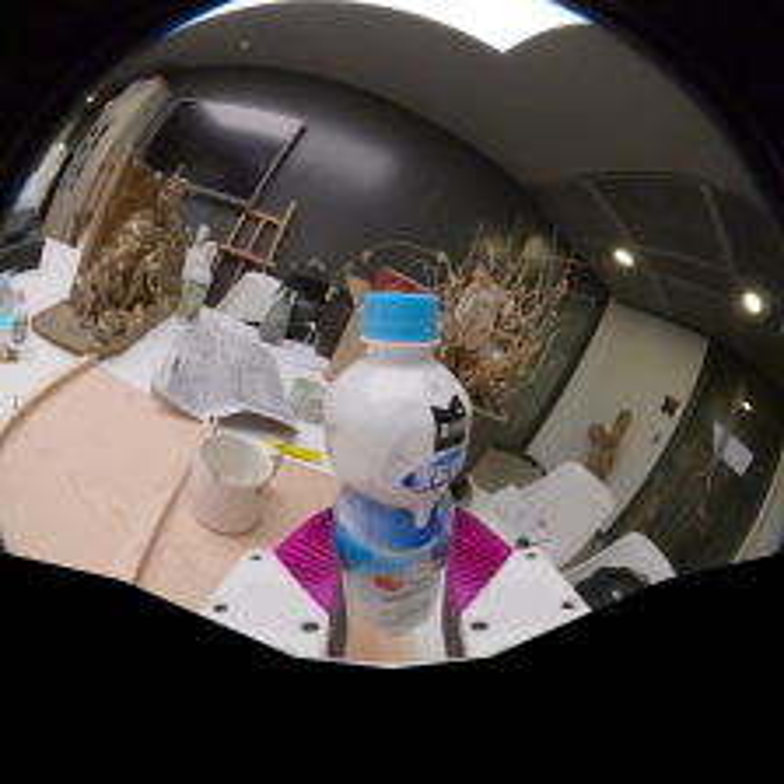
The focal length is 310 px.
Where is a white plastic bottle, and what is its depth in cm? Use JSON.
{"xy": [397, 421], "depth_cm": 8.9}
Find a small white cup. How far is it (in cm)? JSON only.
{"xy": [229, 474], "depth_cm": 32.6}
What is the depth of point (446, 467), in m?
0.10
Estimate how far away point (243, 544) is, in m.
0.27
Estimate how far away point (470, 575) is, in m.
0.09
